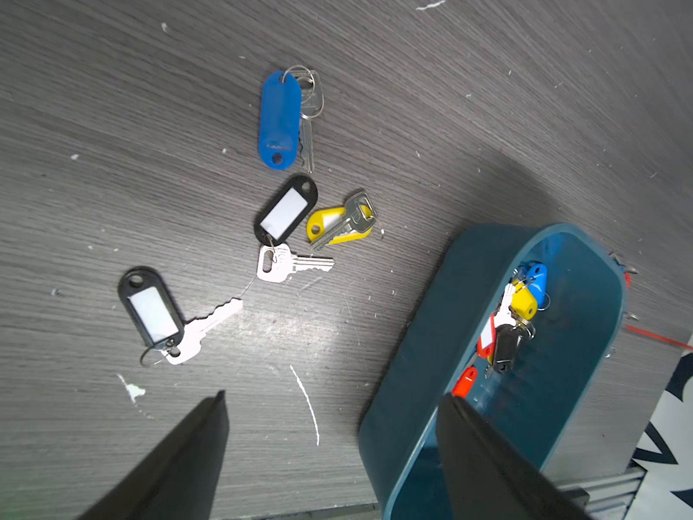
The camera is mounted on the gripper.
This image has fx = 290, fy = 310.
<question>What horizontal-and-vertical displacement aligns the gripper with the white label at (291, 204) in inches?</question>
<answer>0.8 to the left, 1.2 up</answer>
<question>The silver key at (286, 264) — depth in inches?</question>
<answer>7.5</answer>
<question>How far ahead along the tool axis is the white label at (291, 204) from the TCP in inches?</question>
<answer>4.4</answer>
